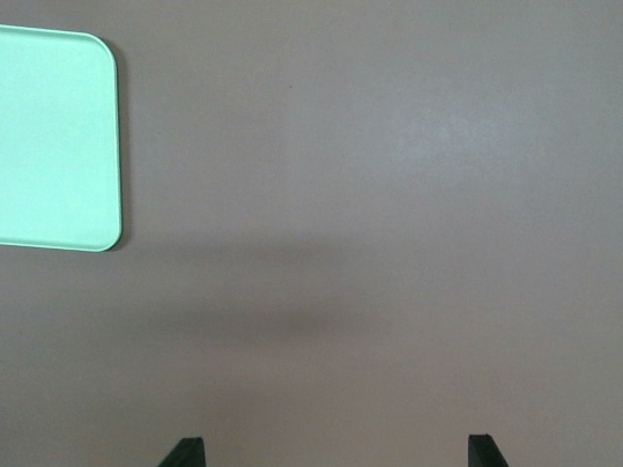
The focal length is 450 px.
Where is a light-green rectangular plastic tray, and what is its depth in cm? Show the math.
Location: (57, 156)
Edges: (57, 31), (57, 247)
Span in the image = 247 − 31 = 216 px
Physical span ≈ 27.1 cm
Distance = focal length × physical span / span in the image = 450 × 27.1 / 216 = 56.5 cm
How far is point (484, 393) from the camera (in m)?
0.64
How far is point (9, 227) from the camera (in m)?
0.60
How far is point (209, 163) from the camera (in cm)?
57.8
